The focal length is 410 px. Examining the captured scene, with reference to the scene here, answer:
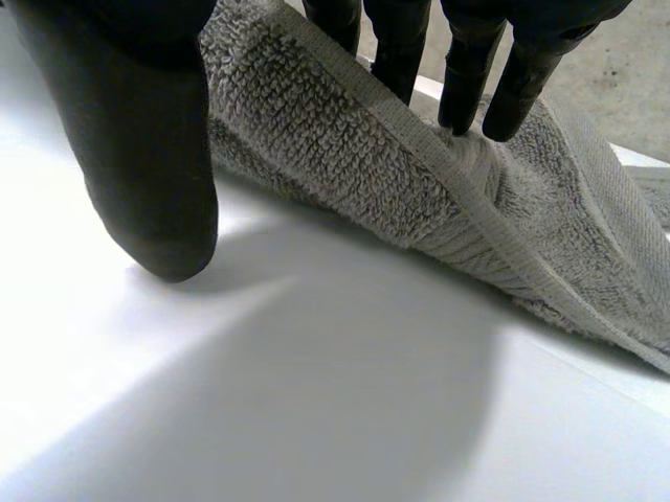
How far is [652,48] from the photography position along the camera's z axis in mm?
490

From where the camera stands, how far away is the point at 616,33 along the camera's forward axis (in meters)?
0.504

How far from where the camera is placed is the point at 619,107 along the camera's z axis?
0.525 m

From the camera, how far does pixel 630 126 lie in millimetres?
526
